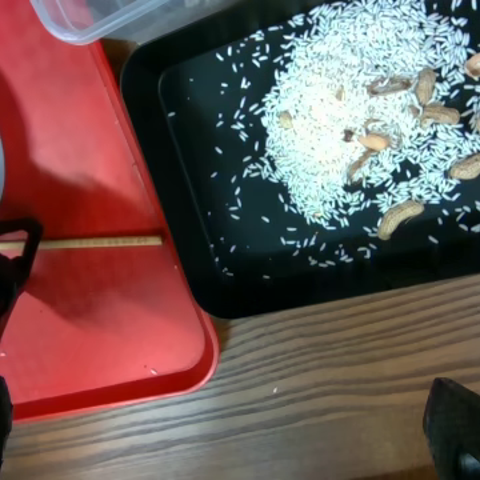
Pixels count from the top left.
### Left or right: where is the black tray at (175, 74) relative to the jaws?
left

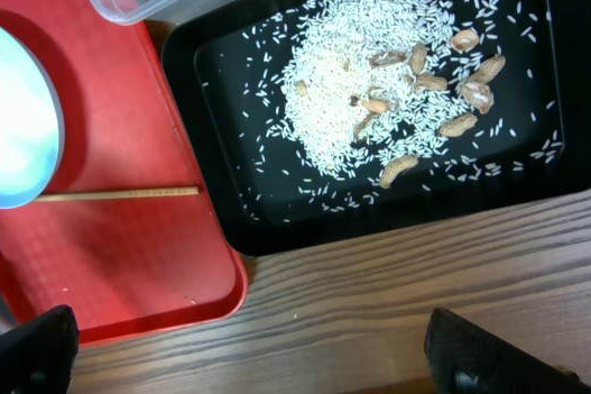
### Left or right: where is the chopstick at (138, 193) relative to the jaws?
left

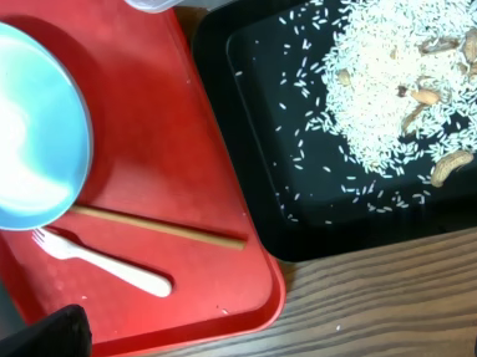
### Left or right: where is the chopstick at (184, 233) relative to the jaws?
left

